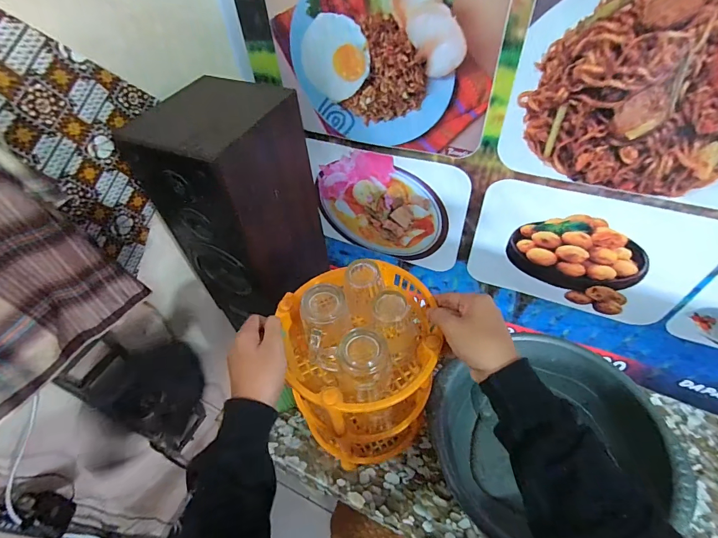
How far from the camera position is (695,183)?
0.78 meters

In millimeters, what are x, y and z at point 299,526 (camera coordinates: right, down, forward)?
(-204, 882, 1266)

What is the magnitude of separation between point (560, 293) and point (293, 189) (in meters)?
0.89

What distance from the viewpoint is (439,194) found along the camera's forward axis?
3.538 feet

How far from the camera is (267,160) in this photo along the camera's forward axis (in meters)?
0.78

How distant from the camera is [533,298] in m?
1.23

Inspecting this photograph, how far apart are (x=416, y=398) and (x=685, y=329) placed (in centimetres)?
97.7

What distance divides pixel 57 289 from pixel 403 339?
0.61m

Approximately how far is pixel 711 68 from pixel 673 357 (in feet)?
2.94

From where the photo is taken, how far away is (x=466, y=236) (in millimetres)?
1150

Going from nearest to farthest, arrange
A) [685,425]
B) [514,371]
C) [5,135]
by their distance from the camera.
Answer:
[514,371] < [5,135] < [685,425]

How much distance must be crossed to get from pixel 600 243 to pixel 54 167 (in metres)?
1.25

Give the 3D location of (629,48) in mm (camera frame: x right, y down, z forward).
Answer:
(490, -401, 672)

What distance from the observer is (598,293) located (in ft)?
3.58

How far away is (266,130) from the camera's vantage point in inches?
28.95

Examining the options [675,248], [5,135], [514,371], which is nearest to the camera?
[514,371]

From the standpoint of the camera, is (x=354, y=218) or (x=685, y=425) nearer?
(x=685, y=425)

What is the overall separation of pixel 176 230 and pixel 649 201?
1.10 m

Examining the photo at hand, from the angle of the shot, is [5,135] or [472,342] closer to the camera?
[472,342]

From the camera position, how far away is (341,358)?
0.43 meters

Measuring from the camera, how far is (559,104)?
2.551 ft

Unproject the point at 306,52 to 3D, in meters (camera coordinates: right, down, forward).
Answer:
(-0.130, -0.537, 0.917)

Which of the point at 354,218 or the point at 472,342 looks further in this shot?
the point at 354,218
